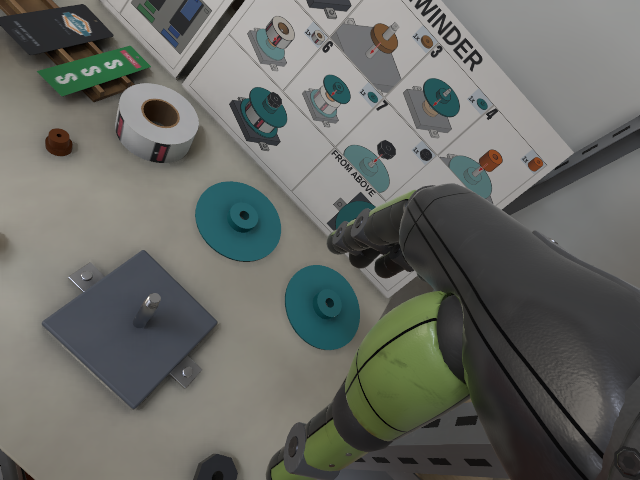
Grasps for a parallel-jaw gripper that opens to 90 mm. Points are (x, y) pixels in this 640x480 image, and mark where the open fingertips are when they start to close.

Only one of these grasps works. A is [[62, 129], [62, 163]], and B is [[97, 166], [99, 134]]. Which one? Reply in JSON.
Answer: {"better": "A", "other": "misses"}

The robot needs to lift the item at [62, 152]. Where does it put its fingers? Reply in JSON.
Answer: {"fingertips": [[32, 142], [85, 149]]}

